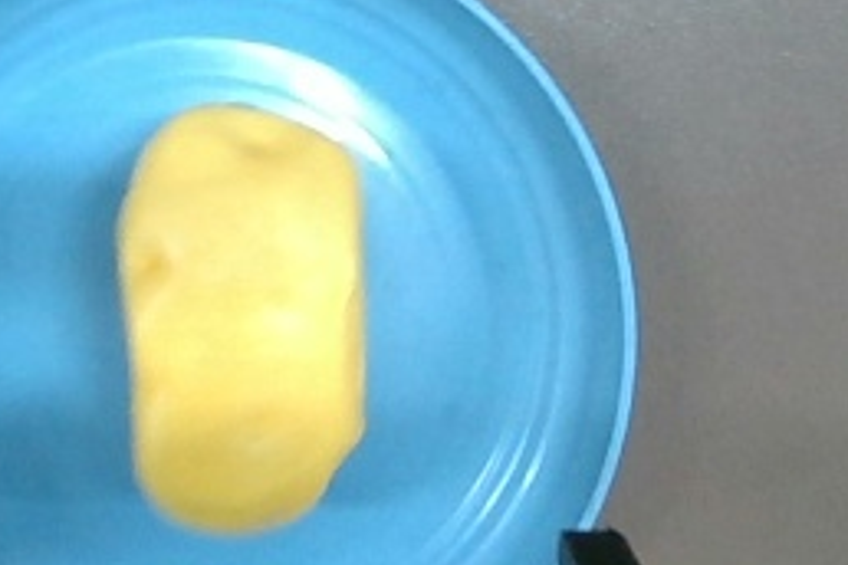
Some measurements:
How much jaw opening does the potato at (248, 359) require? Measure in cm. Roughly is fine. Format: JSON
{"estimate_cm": 5}

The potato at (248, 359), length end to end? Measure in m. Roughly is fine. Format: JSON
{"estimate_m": 0.09}

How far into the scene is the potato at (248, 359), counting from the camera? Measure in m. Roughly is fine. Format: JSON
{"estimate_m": 0.25}

